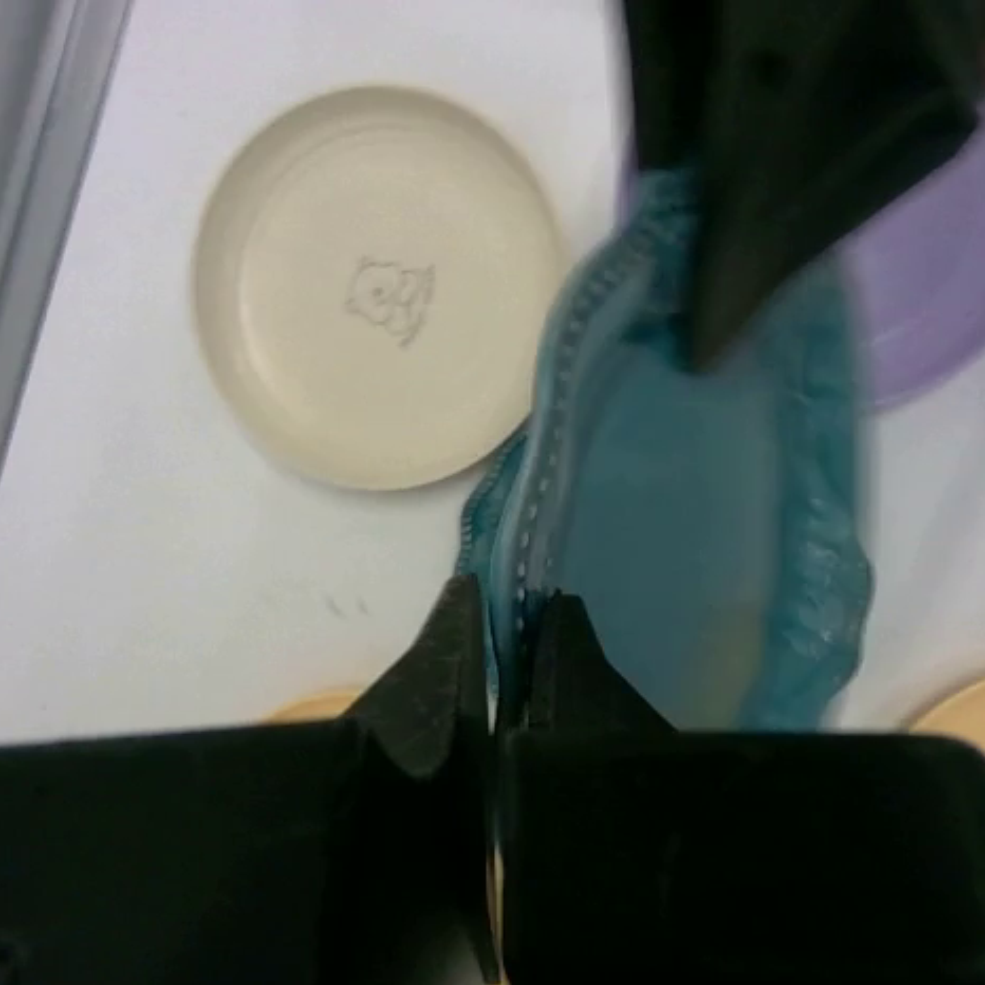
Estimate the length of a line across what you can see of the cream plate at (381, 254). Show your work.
Actual size ≈ 20.0 cm
Edge pixels: (322, 478), (424, 94)
Size in the image = √((424 − 322)² + (478 − 94)²) = 397 px
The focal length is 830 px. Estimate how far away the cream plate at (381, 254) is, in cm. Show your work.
Distance from the camera = focal length × actual size / size in the image = 830 × 20.0 / 397 = 41.8 cm
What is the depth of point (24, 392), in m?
0.472
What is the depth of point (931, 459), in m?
0.403
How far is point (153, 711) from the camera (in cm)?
47.8
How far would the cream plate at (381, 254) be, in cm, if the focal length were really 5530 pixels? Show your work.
Distance from the camera = focal length × actual size / size in the image = 5530 × 20.0 / 397 = 278.6 cm
